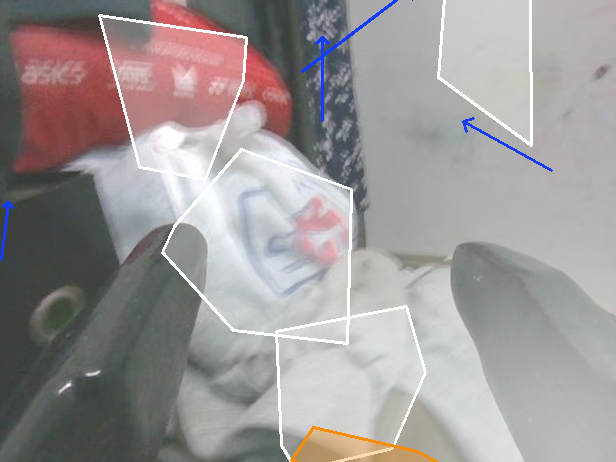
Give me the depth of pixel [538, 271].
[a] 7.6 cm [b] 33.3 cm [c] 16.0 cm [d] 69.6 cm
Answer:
[a]
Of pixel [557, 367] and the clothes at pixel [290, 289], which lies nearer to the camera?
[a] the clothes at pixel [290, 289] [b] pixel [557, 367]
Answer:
[b]
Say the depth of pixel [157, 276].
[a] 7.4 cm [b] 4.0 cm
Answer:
[a]
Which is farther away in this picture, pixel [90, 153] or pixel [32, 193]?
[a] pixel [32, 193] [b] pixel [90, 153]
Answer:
[b]
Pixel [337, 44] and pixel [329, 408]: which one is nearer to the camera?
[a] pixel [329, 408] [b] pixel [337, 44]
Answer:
[a]
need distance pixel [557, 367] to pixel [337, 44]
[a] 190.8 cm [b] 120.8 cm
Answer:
[b]
